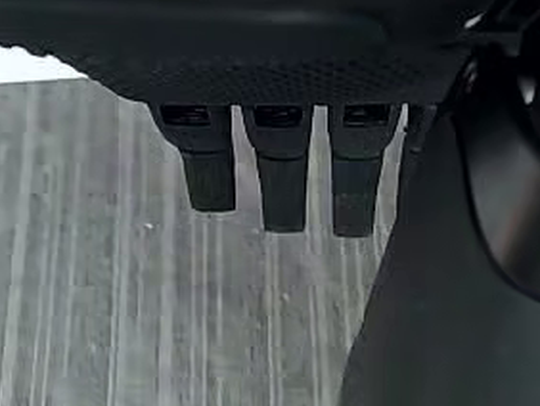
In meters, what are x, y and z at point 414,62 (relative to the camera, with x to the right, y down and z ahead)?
(0.017, -0.017, 0.067)

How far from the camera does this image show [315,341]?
0.544 m

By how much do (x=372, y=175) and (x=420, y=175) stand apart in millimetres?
83

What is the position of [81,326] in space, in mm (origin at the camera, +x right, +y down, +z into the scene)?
(-180, 120, 581)

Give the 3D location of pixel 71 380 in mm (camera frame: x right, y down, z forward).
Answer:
(-184, 167, 564)

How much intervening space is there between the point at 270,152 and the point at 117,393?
0.474 metres

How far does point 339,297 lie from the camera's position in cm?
55.5

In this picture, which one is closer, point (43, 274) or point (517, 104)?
point (517, 104)

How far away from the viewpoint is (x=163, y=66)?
0.233ft

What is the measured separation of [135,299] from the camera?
58.3 cm

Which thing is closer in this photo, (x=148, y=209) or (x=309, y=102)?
(x=309, y=102)

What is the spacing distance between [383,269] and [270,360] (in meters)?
0.491

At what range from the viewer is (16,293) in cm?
60.2

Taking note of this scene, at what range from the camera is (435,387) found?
0.065m

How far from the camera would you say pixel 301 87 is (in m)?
0.077

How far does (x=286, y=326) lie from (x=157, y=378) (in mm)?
128

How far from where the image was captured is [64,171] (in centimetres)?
64.3

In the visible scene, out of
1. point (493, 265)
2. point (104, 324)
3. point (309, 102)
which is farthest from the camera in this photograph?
point (104, 324)

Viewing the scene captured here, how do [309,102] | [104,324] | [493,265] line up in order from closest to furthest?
[493,265]
[309,102]
[104,324]

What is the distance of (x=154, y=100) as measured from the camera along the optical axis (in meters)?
0.087

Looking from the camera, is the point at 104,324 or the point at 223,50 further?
the point at 104,324

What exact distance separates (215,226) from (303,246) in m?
0.093
